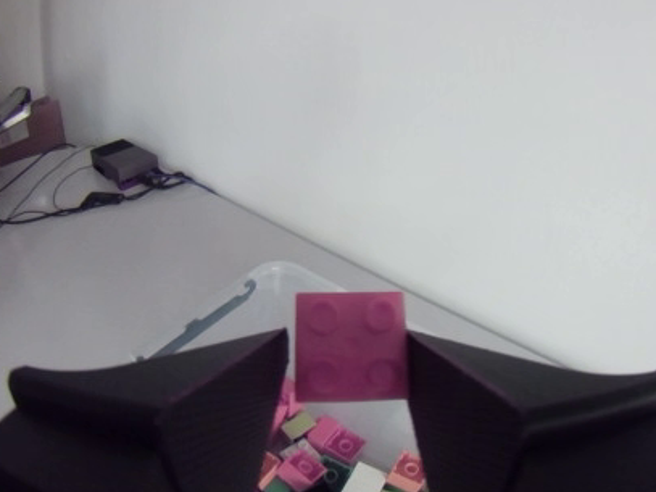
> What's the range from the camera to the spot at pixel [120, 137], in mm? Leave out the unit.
1052
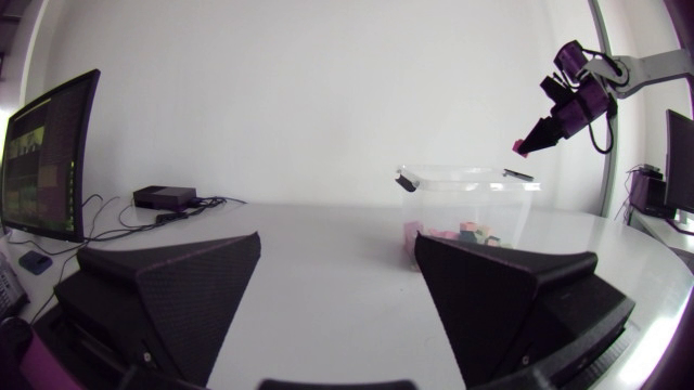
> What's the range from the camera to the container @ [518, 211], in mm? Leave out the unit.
369
